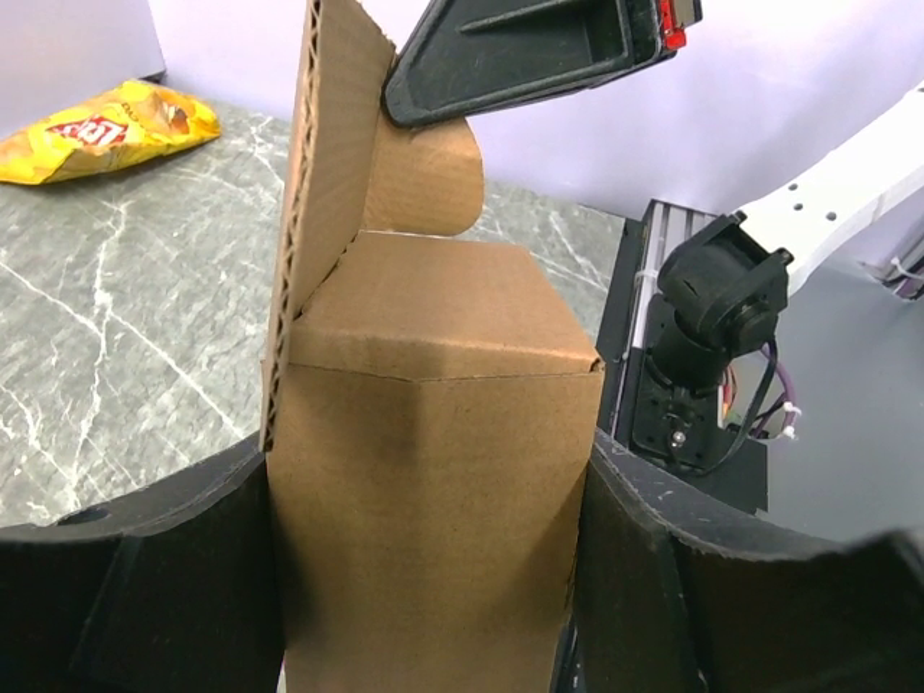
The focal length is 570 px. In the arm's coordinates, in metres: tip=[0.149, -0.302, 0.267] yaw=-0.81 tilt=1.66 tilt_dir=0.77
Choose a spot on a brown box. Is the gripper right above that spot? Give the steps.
Brown box: at (435, 376)
Spot straight below the gripper: (437, 417)
Gap right in the picture ≈ -0.003 m
Gap up in the picture ≈ -0.029 m (measured parallel to the ground, though from here the point appears above the landing spot)
Picture right, in the arm's axes = (cos(yaw), sin(yaw)) = (cos(-0.81), sin(-0.81)) = (0.689, -0.724)
Picture up, in the arm's axes = (-sin(yaw), cos(yaw)) = (0.724, 0.689)
Move = gap right × picture right + gap up × picture up = -0.003 × (0.689, -0.724) + (-0.029) × (0.724, 0.689) = (-0.023, -0.018) m
Target = tip + move = (0.149, -0.302) + (-0.023, -0.018) = (0.126, -0.320) m
Length of the move = √((-0.023)² + (-0.018)²) = 0.029 m
Lined up (within 0.02 m)? 0.029 ≥ 0.02, so no
